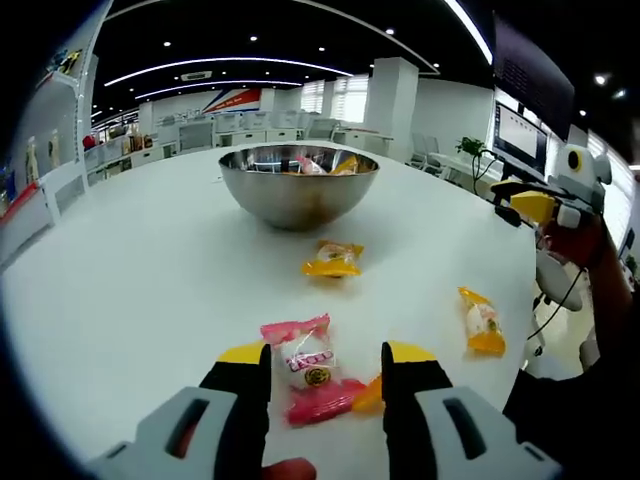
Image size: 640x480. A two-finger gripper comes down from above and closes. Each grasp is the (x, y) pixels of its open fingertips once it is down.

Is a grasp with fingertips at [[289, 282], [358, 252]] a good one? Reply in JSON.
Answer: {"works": false, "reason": "slips"}

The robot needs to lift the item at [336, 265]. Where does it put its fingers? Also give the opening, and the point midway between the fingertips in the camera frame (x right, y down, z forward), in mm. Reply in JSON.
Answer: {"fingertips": [[307, 256], [365, 268]], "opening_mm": 60, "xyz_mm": [9, 18, 212]}

